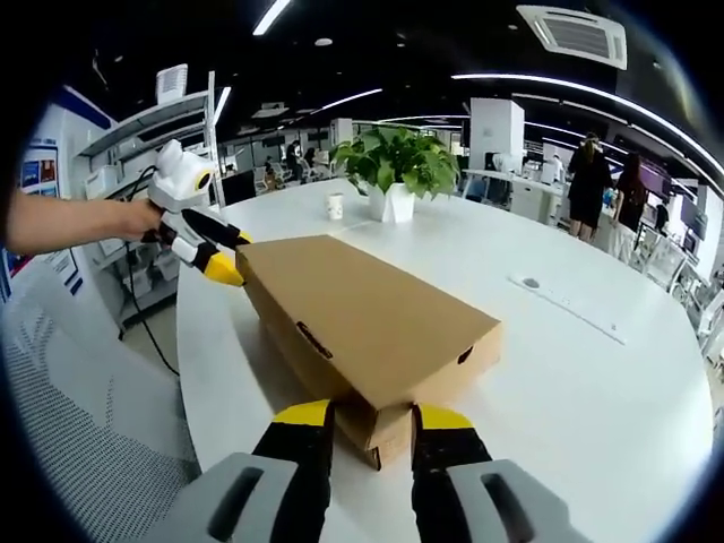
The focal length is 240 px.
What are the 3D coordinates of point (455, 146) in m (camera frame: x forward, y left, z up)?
(5.127, -2.204, 3.770)

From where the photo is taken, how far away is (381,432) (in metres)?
0.103

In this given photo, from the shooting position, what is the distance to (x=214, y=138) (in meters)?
1.395

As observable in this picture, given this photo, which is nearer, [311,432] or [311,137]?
[311,432]

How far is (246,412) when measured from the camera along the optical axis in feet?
0.712

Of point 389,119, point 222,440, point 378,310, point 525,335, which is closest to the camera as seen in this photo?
point 378,310

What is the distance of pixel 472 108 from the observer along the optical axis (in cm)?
410.3

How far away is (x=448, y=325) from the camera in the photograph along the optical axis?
139 millimetres

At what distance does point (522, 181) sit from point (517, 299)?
3.021 meters

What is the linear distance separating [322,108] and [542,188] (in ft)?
18.242

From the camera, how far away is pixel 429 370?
0.110m

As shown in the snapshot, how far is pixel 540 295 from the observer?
38.0 cm

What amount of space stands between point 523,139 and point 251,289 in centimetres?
650.7

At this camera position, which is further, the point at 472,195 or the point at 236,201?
the point at 472,195

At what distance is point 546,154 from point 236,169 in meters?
8.061

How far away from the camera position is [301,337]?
13.5cm

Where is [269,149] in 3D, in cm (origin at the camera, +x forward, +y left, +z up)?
(527.1, 275.0, 385.1)

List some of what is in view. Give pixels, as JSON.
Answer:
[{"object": "grey mesh chair", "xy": [80, 441]}]
